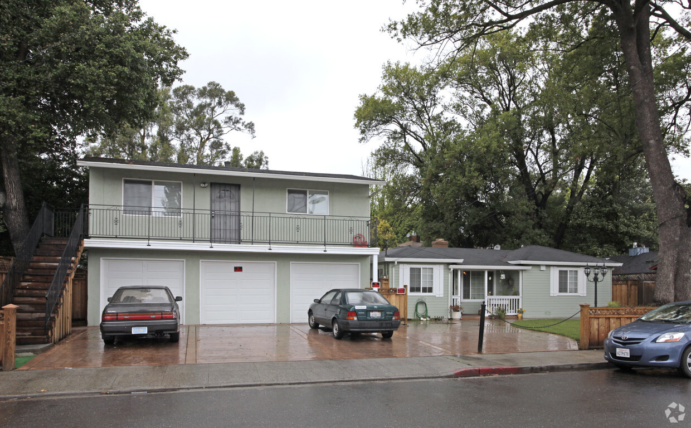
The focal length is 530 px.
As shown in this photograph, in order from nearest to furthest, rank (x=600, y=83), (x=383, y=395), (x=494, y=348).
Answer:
(x=383, y=395), (x=494, y=348), (x=600, y=83)

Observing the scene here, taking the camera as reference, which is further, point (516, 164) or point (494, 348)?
point (516, 164)

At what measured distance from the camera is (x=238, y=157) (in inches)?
1586

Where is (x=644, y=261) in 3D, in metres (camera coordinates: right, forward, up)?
(15.84, 27.89, -2.52)

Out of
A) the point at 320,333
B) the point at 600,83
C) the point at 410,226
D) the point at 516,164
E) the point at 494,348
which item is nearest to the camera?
the point at 494,348

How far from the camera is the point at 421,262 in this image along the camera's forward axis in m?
20.9

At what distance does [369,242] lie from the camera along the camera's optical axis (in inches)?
760

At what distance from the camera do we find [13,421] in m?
6.59

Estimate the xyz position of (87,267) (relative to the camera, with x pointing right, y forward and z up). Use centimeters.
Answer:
(-822, 1678, -171)

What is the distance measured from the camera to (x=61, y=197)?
2009 centimetres

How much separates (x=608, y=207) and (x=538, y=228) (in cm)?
410

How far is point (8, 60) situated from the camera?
16234 millimetres

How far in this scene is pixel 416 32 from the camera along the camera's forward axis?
1673 cm

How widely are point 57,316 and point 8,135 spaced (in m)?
6.26

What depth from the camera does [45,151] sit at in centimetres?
1986

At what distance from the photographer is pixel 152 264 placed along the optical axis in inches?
677

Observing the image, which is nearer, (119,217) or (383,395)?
(383,395)

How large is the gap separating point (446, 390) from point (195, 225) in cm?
1163

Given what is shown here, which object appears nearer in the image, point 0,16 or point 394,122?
point 0,16

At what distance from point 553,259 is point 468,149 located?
28.0ft

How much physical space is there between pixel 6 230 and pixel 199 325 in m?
7.73

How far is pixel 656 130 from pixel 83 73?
54.0 ft

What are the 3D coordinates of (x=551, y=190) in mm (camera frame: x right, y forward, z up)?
(12170, 31109, 1367)
